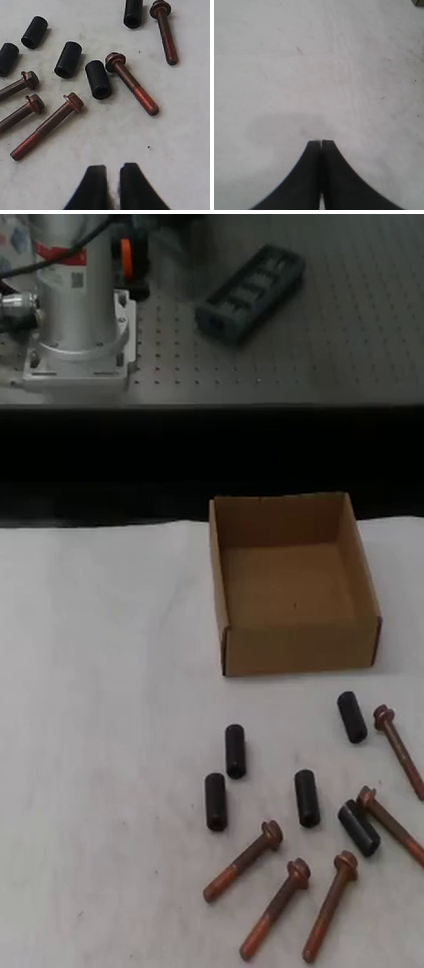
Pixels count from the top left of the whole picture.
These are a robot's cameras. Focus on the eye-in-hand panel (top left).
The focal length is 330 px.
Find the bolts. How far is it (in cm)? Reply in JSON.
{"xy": [47, 127], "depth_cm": 25.8}
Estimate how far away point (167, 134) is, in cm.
23.3
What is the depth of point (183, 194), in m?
0.205
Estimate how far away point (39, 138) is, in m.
0.258
